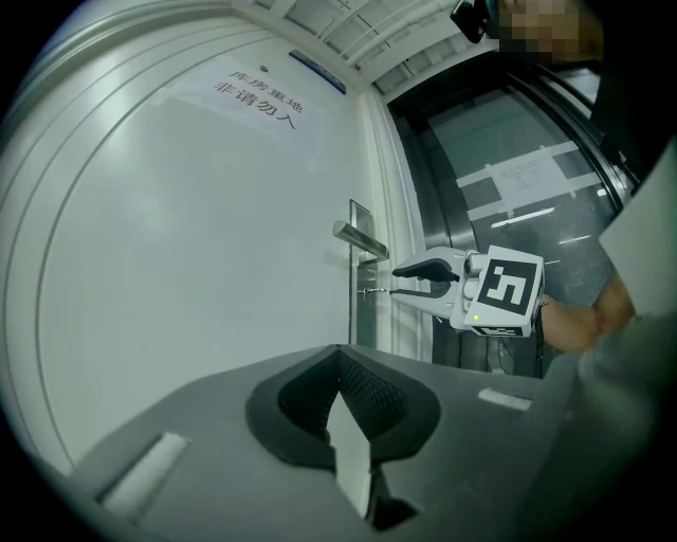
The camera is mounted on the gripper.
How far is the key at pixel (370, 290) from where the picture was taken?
0.309 meters
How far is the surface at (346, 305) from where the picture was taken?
0.273 meters
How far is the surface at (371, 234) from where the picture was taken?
0.355 meters
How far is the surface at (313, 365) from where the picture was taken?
0.079 meters
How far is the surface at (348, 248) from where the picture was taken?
0.303 meters
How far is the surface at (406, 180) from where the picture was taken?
0.581 meters
